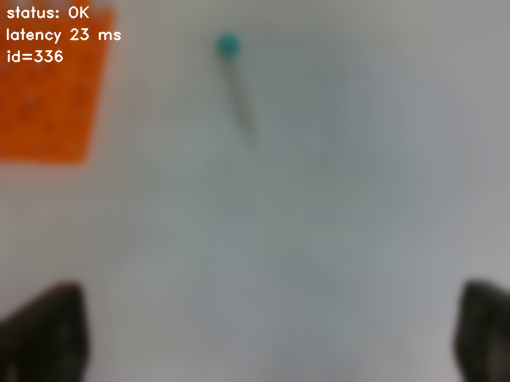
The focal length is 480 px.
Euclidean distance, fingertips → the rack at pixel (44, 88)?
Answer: approximately 0.362 m
